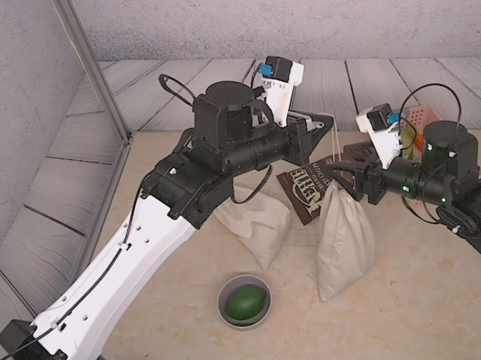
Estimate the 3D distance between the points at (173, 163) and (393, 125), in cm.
31.5
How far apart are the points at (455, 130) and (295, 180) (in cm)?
59.9
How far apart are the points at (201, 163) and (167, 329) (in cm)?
53.1
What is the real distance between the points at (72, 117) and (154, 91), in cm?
23.8
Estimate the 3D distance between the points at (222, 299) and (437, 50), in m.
0.816
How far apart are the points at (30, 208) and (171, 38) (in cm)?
51.7
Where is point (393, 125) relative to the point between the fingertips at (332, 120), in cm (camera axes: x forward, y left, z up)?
-3.4, -8.5, -1.0
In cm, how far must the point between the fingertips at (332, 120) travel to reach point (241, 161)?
17.7
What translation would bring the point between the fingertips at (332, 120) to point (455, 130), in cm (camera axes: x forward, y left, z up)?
-8.7, -15.5, -2.2
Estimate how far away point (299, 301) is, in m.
0.900
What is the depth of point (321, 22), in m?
1.001
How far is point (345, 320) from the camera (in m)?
0.868
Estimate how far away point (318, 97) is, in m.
1.171
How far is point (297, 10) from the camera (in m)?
0.980
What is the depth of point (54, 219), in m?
0.914
